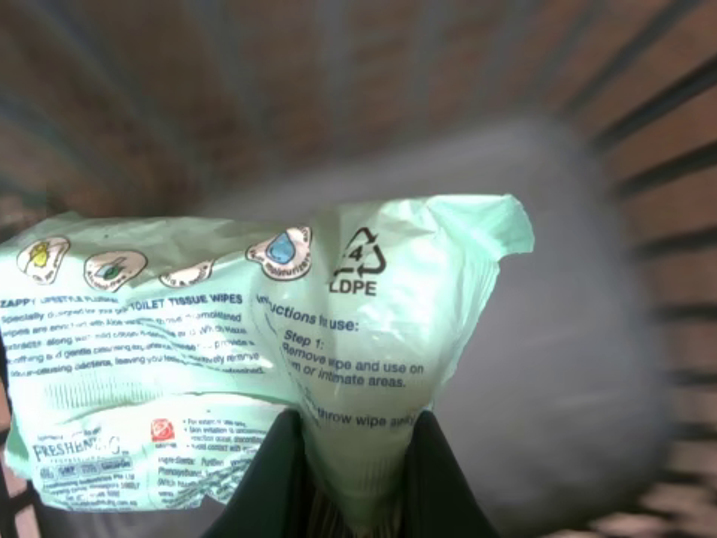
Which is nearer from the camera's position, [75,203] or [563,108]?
[75,203]

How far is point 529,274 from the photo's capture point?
0.891 ft

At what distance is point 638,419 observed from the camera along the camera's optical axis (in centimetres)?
26.8

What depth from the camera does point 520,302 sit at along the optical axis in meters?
0.271

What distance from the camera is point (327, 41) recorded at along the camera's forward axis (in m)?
0.166

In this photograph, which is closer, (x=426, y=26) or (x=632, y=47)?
(x=426, y=26)

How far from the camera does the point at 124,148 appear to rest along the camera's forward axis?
19.2 centimetres

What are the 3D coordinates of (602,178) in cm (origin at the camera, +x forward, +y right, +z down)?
(27.4, 13.5, -5.0)

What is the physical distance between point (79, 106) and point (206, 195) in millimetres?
106

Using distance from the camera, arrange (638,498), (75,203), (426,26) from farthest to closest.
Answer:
(638,498)
(75,203)
(426,26)

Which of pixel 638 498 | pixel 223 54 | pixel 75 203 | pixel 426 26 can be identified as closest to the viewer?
pixel 223 54

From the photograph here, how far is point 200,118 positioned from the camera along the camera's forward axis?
0.188 m

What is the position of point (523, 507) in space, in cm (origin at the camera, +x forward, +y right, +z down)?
(26.6, 8.9, 12.9)

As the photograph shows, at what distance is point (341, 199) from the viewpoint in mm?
269

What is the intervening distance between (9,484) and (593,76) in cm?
35.6

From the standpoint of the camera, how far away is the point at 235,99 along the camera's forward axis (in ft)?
0.601

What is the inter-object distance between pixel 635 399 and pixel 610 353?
28 millimetres

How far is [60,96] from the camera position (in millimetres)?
147

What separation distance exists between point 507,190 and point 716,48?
10.4 cm

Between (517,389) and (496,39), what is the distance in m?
0.176

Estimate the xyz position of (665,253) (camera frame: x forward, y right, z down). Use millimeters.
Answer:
(266, 164, -8)

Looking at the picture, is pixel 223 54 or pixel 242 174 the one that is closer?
pixel 223 54
